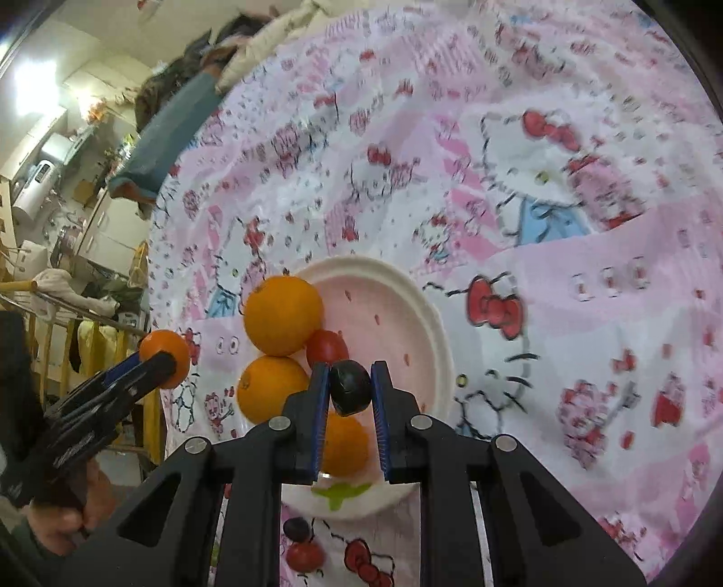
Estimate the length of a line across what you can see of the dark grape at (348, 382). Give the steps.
Real span ≈ 2.5 cm
Endpoints: (343, 359), (357, 413)
Span in pixels = √((357 - 343)² + (413 - 359)²) = 56 px
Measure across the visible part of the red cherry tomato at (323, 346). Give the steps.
Real span ≈ 3.0 cm
Endpoints: (305, 351), (344, 342)
Span in pixels = √((344 - 305)² + (351 - 342)²) = 40 px
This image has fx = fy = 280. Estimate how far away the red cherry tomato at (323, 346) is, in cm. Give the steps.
Depth = focal length · real span / span in pixels = 280 · 3.0 / 40 = 21.0 cm
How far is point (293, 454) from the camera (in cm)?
7.1
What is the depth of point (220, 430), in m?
0.254
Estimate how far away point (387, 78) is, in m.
0.249
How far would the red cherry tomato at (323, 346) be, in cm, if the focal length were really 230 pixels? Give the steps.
Depth = focal length · real span / span in pixels = 230 · 3.0 / 40 = 17.2 cm
